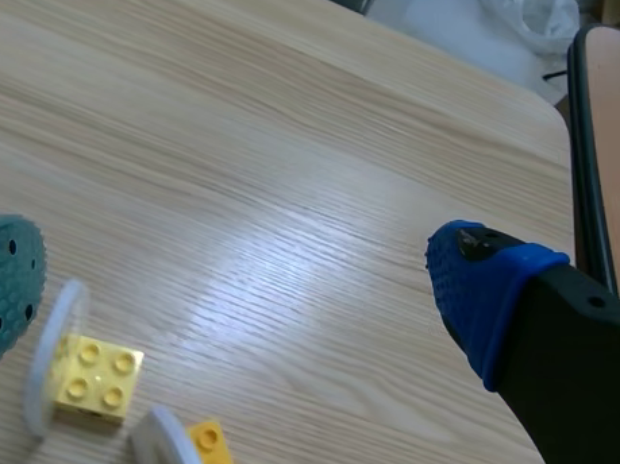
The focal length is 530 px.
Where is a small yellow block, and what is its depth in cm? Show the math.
Pixel: (101, 372)
Edges: (84, 413), (103, 341)
Apparent size = sqrt((103 - 84)^2 + (413 - 341)^2) = 74 px
True size: about 3.3 cm
Distance from the camera = focal length * true size / apparent size = 530 * 3.3 / 74 = 23.6 cm
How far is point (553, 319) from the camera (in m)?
0.084
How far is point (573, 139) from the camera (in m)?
0.473
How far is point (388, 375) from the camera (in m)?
0.310
